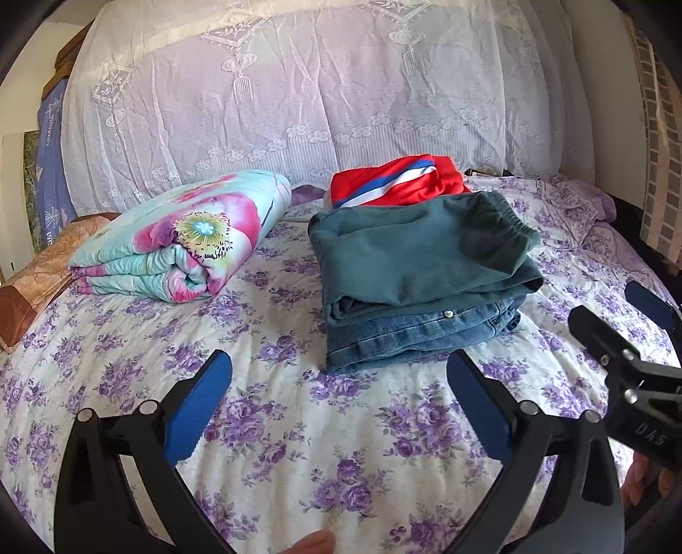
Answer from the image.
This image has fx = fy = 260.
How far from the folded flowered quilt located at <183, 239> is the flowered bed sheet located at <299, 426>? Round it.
27 centimetres
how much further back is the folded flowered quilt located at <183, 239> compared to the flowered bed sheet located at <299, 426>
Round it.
11 centimetres
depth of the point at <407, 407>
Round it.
20 centimetres
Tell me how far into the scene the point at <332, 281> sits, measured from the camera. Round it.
23 centimetres
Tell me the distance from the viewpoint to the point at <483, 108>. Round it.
48 centimetres
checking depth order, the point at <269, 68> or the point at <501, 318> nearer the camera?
the point at <501, 318>
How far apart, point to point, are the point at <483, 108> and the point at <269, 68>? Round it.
55 centimetres
